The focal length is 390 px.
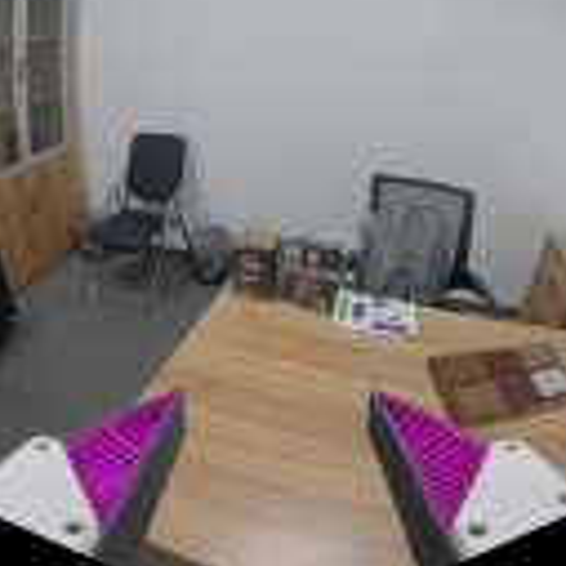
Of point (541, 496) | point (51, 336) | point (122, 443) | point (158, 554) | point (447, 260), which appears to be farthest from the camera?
point (51, 336)

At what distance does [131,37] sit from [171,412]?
2.27 m

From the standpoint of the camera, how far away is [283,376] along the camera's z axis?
0.74 m

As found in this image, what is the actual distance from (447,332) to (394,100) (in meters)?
1.25

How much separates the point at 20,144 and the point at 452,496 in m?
2.30

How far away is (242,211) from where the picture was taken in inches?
85.11

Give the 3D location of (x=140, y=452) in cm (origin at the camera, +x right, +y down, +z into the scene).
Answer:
(-4.5, 5.5, 11.1)

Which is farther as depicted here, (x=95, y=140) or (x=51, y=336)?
(x=95, y=140)

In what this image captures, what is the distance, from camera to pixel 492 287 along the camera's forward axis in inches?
79.46

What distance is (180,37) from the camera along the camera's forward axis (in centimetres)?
169.6

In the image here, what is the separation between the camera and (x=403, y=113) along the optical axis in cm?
166.9

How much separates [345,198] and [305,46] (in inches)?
31.52

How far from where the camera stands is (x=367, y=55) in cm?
156.0

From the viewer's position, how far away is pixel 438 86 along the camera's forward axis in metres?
1.55

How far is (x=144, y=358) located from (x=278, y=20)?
5.674 ft

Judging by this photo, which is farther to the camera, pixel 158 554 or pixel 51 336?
pixel 51 336

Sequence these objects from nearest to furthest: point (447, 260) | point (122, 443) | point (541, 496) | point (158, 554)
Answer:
point (541, 496), point (122, 443), point (158, 554), point (447, 260)

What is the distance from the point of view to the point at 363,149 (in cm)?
181.6

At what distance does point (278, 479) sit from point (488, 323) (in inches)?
26.02

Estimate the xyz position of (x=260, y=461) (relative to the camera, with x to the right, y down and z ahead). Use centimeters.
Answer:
(-3.5, 28.6, 57.8)

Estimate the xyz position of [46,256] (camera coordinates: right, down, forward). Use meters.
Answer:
(-1.493, -0.139, 2.140)

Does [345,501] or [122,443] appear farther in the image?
[345,501]

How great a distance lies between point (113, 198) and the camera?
2.11 m
